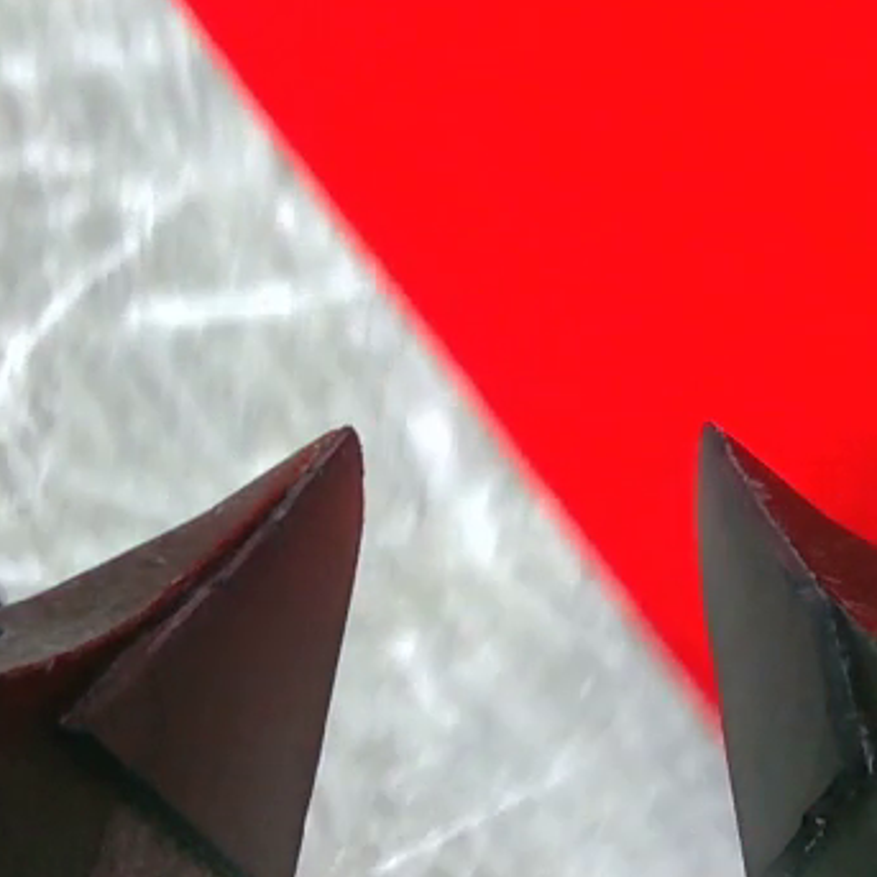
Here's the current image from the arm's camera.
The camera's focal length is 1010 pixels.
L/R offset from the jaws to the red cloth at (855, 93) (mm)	76 to the right
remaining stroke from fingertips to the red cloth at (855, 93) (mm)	118
